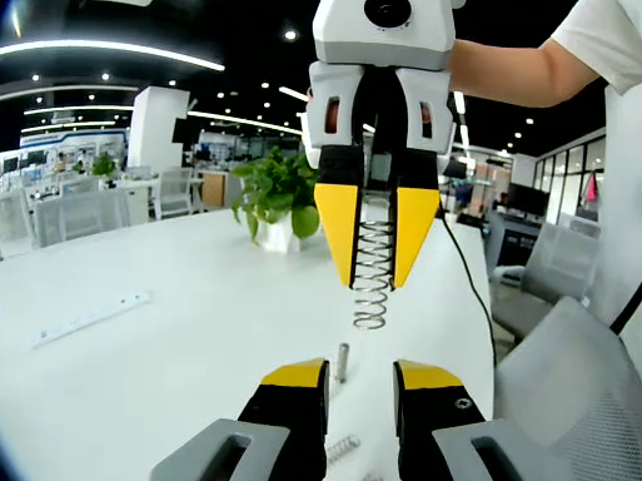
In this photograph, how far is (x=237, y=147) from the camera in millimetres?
6259

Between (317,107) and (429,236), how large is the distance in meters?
1.144

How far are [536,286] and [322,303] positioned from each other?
59.45 inches

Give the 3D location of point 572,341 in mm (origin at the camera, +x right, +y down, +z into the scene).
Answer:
(292, 120, 189)

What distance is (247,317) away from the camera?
1.391ft

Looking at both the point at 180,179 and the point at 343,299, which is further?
the point at 180,179

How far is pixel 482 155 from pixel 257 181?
6.371 m

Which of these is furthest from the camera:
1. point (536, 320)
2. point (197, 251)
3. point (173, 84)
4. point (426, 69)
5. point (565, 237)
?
point (173, 84)

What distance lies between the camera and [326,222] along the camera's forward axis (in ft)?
0.403

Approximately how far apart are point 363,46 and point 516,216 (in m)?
3.445

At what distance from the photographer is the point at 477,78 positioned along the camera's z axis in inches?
7.37

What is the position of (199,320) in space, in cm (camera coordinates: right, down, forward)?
(-20.5, 12.8, 39.5)

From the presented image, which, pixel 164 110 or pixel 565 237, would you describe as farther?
pixel 164 110

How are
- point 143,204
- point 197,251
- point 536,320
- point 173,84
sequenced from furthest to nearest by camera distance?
point 173,84
point 143,204
point 536,320
point 197,251

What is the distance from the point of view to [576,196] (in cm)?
291.8

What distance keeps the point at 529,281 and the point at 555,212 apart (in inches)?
162.65

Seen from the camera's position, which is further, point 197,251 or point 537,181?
point 537,181

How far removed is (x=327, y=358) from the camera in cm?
34.6

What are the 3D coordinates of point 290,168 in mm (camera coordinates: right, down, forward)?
(-80, -184, 664)

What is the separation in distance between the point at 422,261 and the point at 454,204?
4.555m

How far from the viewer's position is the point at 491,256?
2.524 m

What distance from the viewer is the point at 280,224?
72.0 centimetres

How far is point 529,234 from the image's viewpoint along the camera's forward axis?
2.080m
